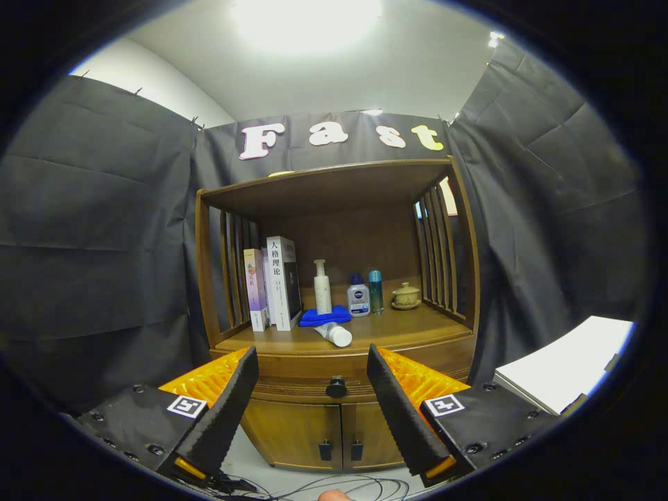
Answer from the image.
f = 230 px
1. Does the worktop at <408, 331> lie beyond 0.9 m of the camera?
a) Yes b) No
b) No
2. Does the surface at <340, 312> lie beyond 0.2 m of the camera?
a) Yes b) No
a) Yes
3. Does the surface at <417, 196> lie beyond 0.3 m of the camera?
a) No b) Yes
b) Yes
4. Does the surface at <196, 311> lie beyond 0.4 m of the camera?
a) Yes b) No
a) Yes
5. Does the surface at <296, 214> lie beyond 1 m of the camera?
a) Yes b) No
b) No
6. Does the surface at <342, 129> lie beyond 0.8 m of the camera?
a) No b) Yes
b) Yes
